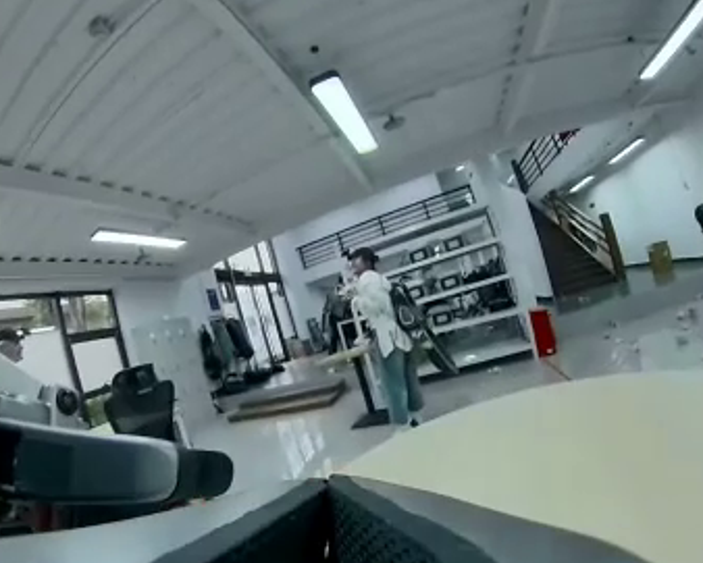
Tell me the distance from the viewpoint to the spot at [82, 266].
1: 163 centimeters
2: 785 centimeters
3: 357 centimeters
3

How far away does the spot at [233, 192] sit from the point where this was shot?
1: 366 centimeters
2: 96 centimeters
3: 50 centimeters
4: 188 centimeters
1

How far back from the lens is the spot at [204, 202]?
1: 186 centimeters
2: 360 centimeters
2

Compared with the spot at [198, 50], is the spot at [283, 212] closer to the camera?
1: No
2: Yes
1

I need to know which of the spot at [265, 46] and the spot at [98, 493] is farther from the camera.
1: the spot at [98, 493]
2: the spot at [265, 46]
2

